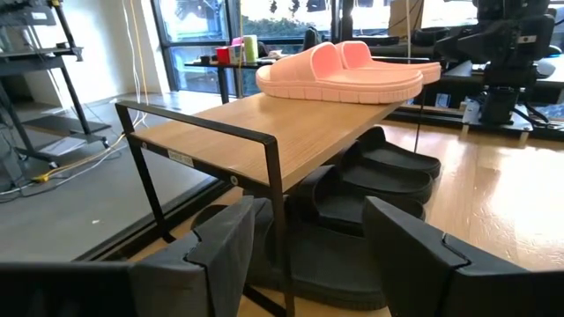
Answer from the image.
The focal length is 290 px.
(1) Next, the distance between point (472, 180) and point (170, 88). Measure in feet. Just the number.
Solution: 17.3
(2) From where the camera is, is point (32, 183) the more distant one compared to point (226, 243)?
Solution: yes
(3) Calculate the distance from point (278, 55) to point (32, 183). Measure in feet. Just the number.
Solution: 7.7
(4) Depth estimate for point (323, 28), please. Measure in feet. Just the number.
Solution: 10.8
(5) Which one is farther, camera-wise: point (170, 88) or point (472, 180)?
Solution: point (170, 88)
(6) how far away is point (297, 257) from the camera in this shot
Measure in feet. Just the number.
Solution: 1.0
